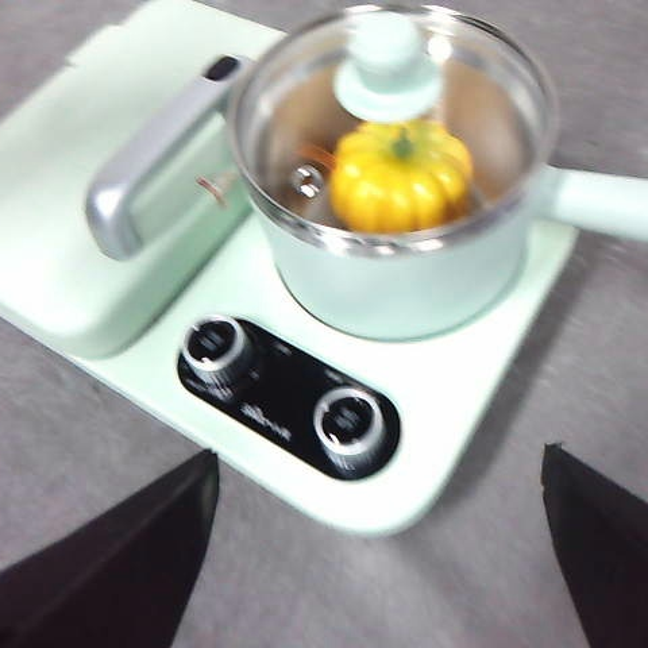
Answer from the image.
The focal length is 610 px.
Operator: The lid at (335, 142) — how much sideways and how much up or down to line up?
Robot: 2.5 cm to the left; 4.1 cm up
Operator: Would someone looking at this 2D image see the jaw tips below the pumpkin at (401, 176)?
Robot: yes
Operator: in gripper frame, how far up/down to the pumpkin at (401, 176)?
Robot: 2.7 cm up
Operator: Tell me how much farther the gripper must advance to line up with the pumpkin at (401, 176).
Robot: approximately 22.8 cm
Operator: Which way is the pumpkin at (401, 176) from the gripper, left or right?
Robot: right
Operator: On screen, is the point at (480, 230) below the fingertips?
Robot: no
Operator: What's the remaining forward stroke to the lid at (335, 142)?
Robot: approximately 26.7 cm
